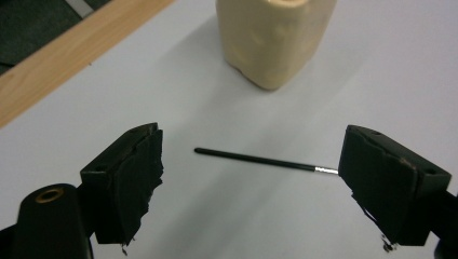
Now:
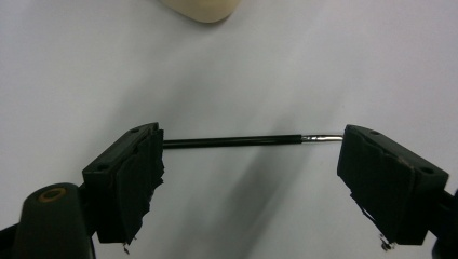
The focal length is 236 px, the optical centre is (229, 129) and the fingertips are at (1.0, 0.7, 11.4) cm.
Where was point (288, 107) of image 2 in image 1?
[310, 147]
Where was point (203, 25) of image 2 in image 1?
[262, 91]
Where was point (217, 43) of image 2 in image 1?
[269, 102]
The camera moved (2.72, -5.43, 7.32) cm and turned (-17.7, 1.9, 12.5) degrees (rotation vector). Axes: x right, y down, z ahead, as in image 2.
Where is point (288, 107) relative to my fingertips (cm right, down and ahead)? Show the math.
Match in image 1: (310, 147)
Lens distortion: small
Without the rotation = (310, 147) rotated by (17.7, -1.9, -12.5) degrees = (298, 56)
Shift in y = 56 - 107 = -51 px
Pixels from centre = 56 - 129 = -73 px
Depth = (focal length * move down - pixels from centre * move ahead) / shift = (236 * (-5.43) - (-73) * 7.32) / (-51) = (-1281.48 - (-534.36)) / (-51) = -747.12 / (-51) = 14.6 cm
Right of the camera = (x - centre x) * depth / focal length = (288 - 229) * 14.6 / 236 = 3.6 cm
Down from the camera = (y - centre y) * depth / focal length = (107 - 129) * 14.6 / 236 = -1.4 cm
Offset = (right, down, depth) - fingertips = (3.6, -1.4, 14.6) - (1.0, 0.7, 11.4) = (2.6, -2.1, 3.2) cm
If I closed now, would that point be between the fingertips? no
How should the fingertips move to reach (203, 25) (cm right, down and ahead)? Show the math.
Match in image 1: (262, 91)
Lens distortion: small
Without the rotation = (262, 91) rotated by (17.7, -1.9, -12.5) degrees = (239, 4)
Shift in x = 239 - 203 = 36 px
Pixels from centre = 239 - 229 = 10 px
Depth = (focal length * move right - pixels from centre * move ahead) / shift = (236 * 2.72 - 10 * 7.32) / 36 = (641.92 - 73.2) / 36 = 568.72 / 36 = 15.8 cm
Right of the camera = (x - centre x) * depth / focal length = (203 - 229) * 15.8 / 236 = -1.7 cm
Down from the camera = (y - centre y) * depth / focal length = (25 - 129) * 15.8 / 236 = -7.0 cm
Offset = (right, down, depth) - fingertips = (-1.7, -7.0, 15.8) - (1.0, 0.7, 11.4) = (-2.7, -7.7, 4.4) cm
If I closed now, would that point be between the fingertips? no
